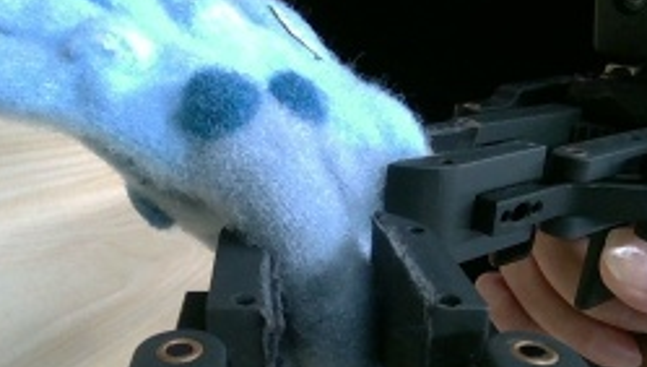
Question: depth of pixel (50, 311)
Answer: 22.1 cm

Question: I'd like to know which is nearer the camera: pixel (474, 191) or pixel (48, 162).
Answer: pixel (474, 191)

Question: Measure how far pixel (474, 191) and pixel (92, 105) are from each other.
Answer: 6.9 cm

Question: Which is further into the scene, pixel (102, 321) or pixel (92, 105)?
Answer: pixel (102, 321)

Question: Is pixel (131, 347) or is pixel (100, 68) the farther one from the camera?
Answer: pixel (131, 347)

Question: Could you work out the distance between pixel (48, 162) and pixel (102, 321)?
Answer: 8.7 cm

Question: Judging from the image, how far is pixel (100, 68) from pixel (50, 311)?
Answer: 17.1 cm

